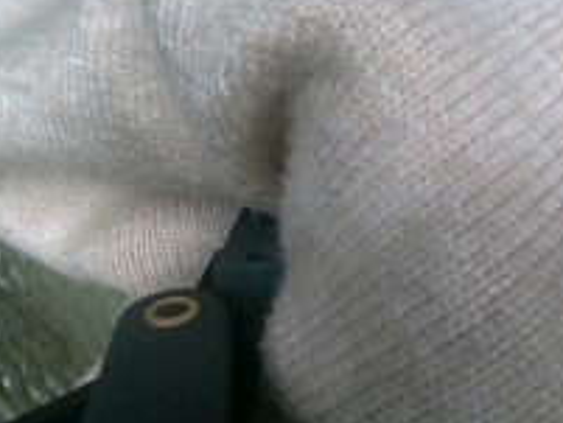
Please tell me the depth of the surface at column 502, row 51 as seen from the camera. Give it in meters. 0.065 meters
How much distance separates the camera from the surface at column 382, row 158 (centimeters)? 6.5 centimeters
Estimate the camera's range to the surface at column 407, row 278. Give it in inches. 2.4 inches
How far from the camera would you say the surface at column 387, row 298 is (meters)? 0.064 meters
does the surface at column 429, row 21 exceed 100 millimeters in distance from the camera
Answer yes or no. no
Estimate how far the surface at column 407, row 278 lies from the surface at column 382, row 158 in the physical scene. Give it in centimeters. 1.3 centimeters
